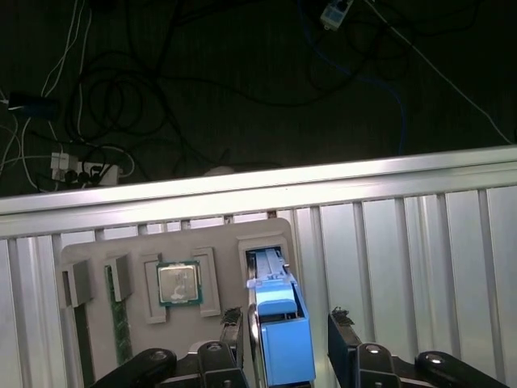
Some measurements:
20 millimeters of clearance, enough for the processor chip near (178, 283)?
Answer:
nope
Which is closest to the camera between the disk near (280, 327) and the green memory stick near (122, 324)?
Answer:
the disk
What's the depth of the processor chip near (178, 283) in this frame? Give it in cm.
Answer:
27.1 centimeters
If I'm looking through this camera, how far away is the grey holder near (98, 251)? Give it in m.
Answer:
0.279 meters
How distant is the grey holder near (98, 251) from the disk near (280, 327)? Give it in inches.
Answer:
8.2 inches
